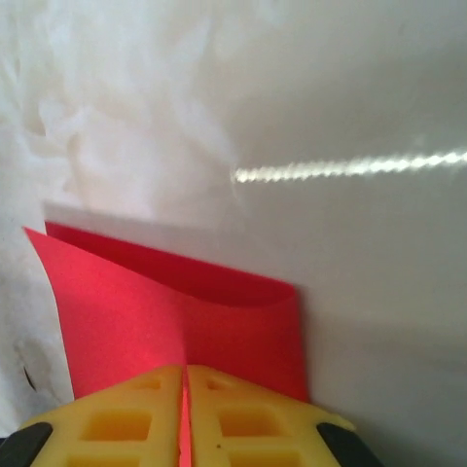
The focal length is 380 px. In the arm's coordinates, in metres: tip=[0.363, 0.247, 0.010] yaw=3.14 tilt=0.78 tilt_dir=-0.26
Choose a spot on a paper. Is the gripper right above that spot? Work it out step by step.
Paper: at (164, 297)
Going straight down, the gripper lands at: (186, 382)
Offset right in the image ≈ -0.005 m
Offset up in the image ≈ 0.022 m
Image right, in the arm's axes = (cos(yaw), sin(yaw)) = (cos(3.14), sin(3.14)) = (-1.000, 0.002)
Image up, in the arm's axes = (-sin(yaw), cos(yaw)) = (-0.002, -1.000)
Move = offset right · image right + offset up · image up = -0.005 · (-1.000, 0.002) + 0.022 · (-0.002, -1.000) = (0.005, -0.022) m
Goal = tip + move = (0.363, 0.247) + (0.005, -0.022) = (0.368, 0.225) m
Length of the move = √(0.005² + (-0.022)²) = 0.023 m
Lined up (within 0.02 m)? 0.023 ≥ 0.02, so no
